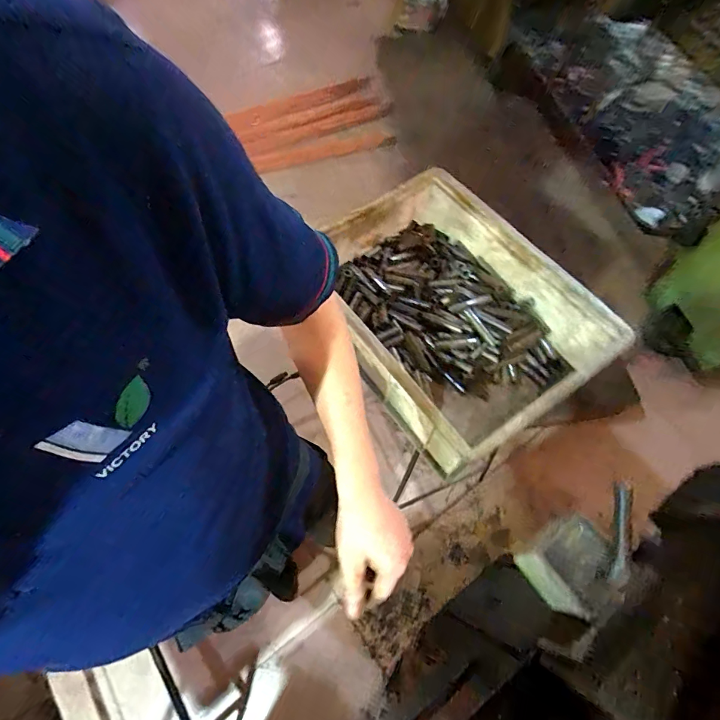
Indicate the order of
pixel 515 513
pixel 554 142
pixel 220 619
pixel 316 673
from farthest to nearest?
pixel 554 142 → pixel 515 513 → pixel 316 673 → pixel 220 619

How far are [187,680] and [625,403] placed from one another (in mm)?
1568

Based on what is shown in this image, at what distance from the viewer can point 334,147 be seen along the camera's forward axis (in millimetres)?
2413

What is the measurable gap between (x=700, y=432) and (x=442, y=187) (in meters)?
1.54

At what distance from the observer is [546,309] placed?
2.396 ft

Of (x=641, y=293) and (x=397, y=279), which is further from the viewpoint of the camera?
(x=641, y=293)

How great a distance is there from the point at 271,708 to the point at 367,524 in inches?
41.47

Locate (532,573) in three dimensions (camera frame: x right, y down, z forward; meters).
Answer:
(0.211, 0.261, 0.497)

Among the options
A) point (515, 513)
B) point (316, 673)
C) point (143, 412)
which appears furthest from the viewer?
point (515, 513)

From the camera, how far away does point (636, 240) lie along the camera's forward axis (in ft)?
5.10

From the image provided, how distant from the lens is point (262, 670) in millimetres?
1113

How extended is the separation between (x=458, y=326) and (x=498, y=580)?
33.67 inches

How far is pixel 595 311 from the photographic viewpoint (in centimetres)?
64.1

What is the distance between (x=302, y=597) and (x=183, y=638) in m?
0.83

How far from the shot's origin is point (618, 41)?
5.611 feet

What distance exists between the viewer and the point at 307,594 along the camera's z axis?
1.19 metres

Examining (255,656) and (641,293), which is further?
(641,293)

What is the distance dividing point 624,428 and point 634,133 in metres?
1.18

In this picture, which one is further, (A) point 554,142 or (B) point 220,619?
(A) point 554,142

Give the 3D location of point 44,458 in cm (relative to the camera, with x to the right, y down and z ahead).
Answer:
(-13.0, 4.0, 16.7)

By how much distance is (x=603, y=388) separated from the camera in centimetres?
143.0

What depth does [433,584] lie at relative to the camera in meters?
1.17

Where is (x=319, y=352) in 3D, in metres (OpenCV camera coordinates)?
(-0.038, -0.007, 0.381)
